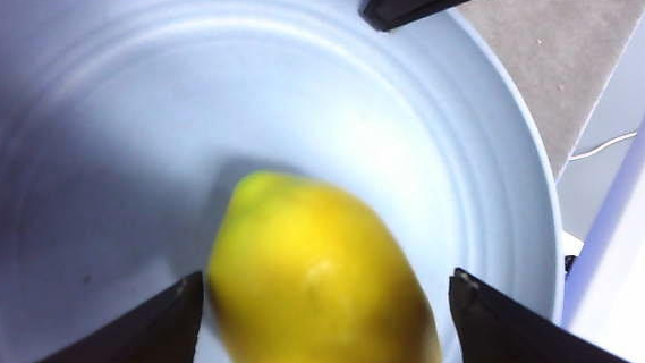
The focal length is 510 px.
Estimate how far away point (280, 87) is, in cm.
21.2
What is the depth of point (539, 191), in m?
0.196
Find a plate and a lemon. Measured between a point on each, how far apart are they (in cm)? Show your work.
Plate: at (94, 81), depth ≈ 19.5 cm
Lemon: at (320, 324), depth ≈ 12.4 cm
Difference in the image plane ≈ 11.2 cm
Depth difference = 19.5 - 12.4 = 7.1 cm
Distance = sqrt(difference in the image plane^2 + depth difference^2) = sqrt(11.2^2 + 7.1^2) = 13.3 cm
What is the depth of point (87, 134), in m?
0.192
